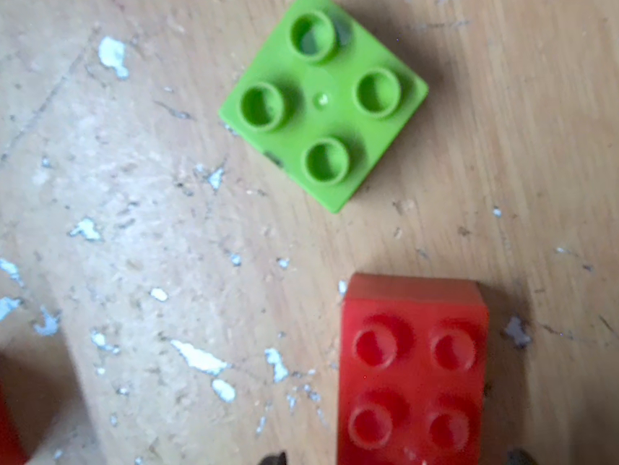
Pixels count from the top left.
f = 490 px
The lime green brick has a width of 3.0 centimetres.
